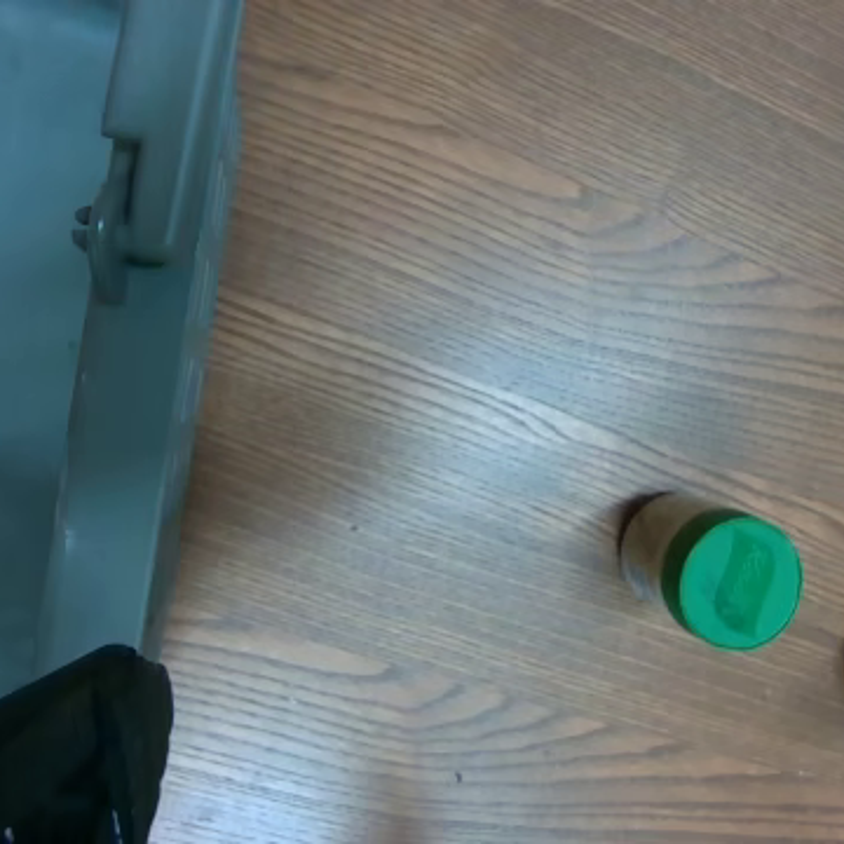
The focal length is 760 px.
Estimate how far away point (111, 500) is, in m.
0.130
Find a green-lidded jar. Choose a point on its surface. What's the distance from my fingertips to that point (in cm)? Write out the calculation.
Where the fingertips would meet: pixel (514, 693), depth ~ 9.5 cm
Green-lidded jar: pixel (709, 559), depth ~ 36.0 cm
Ahead = object depth - fingertip depth = 36.0 - 9.5 = 26.5 cm
Right of the fingertips ~ 8.9 cm
Down from the fingertips ~ 3.0 cm
Distance = sqrt(ahead**2 + right**2 + down**2) = sqrt(26.5**2 + 8.9**2 + 3.0**2) = 28.1 cm
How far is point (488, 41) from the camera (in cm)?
41.1
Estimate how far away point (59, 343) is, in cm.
36.5
